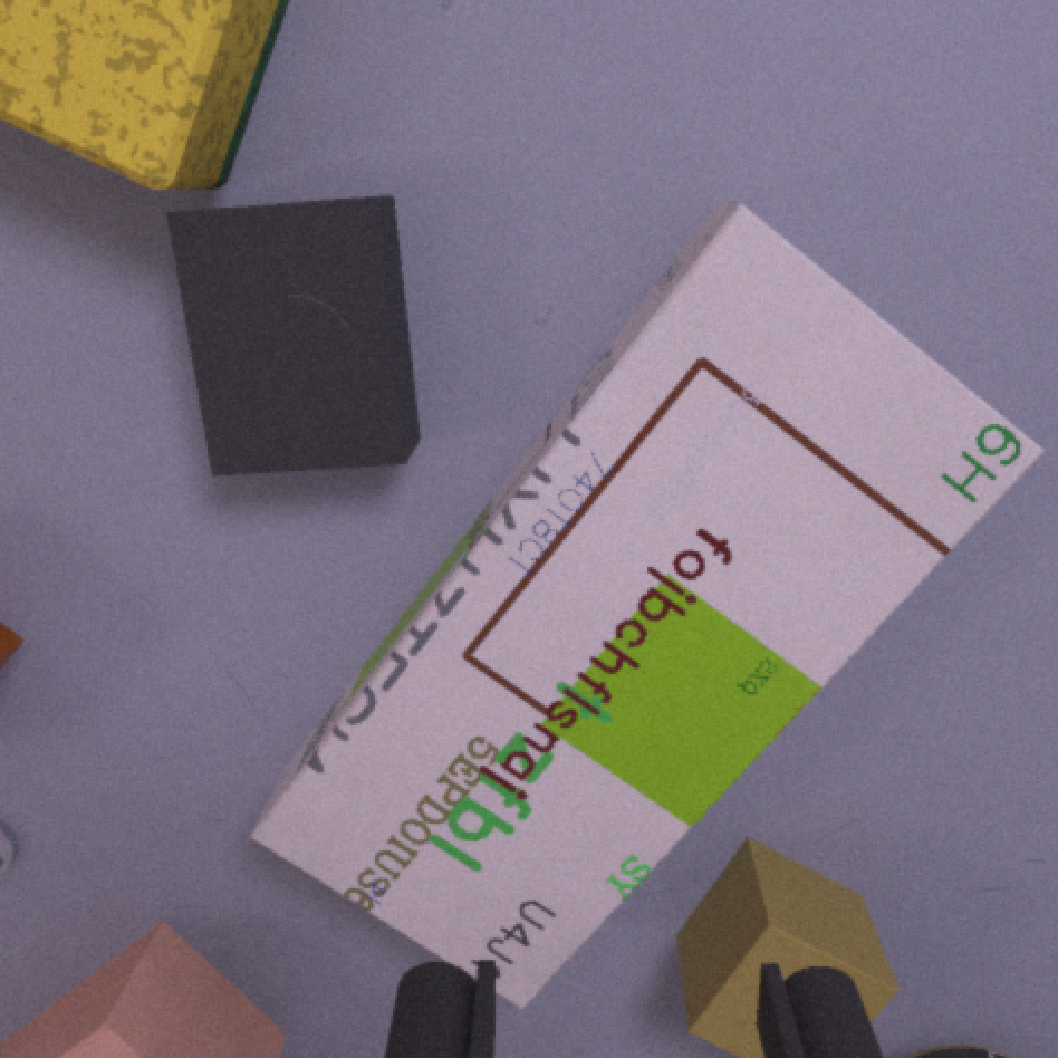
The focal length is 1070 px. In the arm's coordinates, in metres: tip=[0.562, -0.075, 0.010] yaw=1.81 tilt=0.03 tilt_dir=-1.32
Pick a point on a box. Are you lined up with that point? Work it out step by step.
Box: pixel (641, 608)
Spot straight below the gripper: (607, 642)
Offset right in the image ≈ 0.007 m
Offset up in the image ≈ 0.008 m
Image right, in the arm's axes = (cos(yaw), sin(yaw)) = (cos(1.81), sin(1.81)) = (-0.237, 0.972)
Image up, in the arm's axes = (-sin(yaw), cos(yaw)) = (-0.972, -0.237)
Move = offset right × image right + offset up × image up = 0.007 × (-0.237, 0.972) + 0.008 × (-0.972, -0.237) = (-0.009, 0.005) m
New position = tip + move = (0.562, -0.075) + (-0.009, 0.005) = (0.553, -0.070) m
Distance to move = √((-0.009)² + 0.005²) = 0.010 m
Lined up (within 0.02 m)? 0.010 < 0.02, so yes
